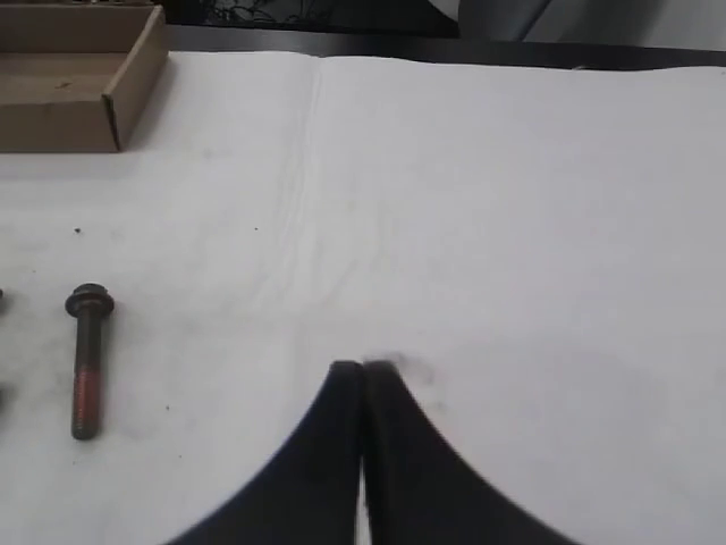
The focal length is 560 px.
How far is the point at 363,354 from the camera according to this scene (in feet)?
0.853

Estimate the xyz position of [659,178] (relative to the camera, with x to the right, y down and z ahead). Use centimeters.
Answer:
(20.0, -4.6, 37.8)

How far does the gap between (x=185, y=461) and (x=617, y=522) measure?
167 mm

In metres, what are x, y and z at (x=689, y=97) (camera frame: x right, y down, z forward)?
(0.272, -0.126, 0.468)

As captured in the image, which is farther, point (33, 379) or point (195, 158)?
point (195, 158)

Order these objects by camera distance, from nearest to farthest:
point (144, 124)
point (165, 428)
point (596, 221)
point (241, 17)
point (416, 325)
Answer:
point (165, 428)
point (416, 325)
point (596, 221)
point (144, 124)
point (241, 17)

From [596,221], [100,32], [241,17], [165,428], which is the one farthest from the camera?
[241,17]

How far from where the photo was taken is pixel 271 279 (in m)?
0.292

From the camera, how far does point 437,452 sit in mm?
81

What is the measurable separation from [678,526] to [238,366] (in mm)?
187

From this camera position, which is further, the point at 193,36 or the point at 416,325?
the point at 193,36

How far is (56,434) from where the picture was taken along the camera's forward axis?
22.5 centimetres

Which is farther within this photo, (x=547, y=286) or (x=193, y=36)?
(x=193, y=36)

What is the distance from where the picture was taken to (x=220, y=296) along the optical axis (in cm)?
28.2

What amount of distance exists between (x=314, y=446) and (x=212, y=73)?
1.418ft

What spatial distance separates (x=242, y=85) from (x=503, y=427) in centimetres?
33.4

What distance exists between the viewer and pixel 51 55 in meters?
0.464

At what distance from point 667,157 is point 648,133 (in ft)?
0.103

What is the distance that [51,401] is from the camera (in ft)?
0.772

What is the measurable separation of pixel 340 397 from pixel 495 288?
8.33 inches

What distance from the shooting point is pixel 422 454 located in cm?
8.0

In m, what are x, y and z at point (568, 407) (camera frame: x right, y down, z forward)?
(0.090, 0.070, 0.245)

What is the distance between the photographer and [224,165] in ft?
1.202
